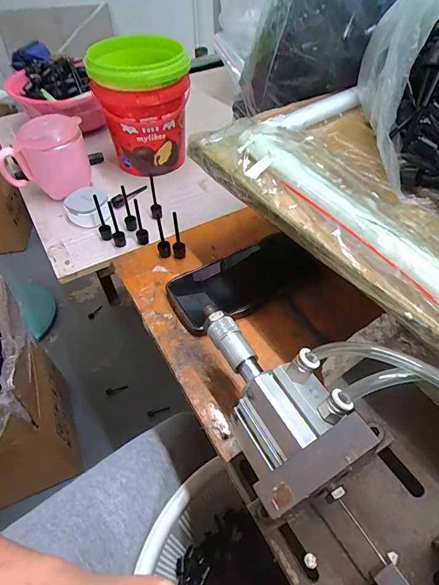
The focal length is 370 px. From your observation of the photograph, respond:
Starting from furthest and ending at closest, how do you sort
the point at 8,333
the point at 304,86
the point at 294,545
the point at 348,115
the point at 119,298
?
1. the point at 119,298
2. the point at 8,333
3. the point at 304,86
4. the point at 348,115
5. the point at 294,545

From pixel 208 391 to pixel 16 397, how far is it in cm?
47.3

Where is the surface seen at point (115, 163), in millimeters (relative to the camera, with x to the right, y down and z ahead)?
(-163, -201, 571)

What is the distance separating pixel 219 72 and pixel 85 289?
0.858 meters

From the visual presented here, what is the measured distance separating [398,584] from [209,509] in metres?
0.344

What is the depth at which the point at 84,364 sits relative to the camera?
3.762 feet

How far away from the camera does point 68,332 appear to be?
4.058ft

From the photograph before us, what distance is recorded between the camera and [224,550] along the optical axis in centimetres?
47.9

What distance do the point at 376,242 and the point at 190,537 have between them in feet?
1.467

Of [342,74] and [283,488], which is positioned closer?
[283,488]

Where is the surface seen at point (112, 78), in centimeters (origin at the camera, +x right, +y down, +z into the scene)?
(-13.0, -26.2, 44.7)

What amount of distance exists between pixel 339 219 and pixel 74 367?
1.080 m

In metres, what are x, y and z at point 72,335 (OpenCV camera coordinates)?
(-0.492, 0.146, 1.229)

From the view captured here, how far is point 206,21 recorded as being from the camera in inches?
61.46

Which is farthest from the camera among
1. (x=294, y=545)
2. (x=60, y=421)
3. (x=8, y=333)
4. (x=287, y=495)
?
(x=60, y=421)

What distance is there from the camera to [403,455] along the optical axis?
24.7 centimetres

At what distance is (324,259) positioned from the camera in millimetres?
261

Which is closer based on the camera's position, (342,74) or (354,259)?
(354,259)

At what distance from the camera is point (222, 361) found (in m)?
0.355

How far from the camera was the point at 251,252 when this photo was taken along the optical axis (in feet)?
1.811

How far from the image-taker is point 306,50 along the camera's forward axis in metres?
0.400

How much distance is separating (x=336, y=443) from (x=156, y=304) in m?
0.250

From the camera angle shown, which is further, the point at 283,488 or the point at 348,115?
the point at 348,115
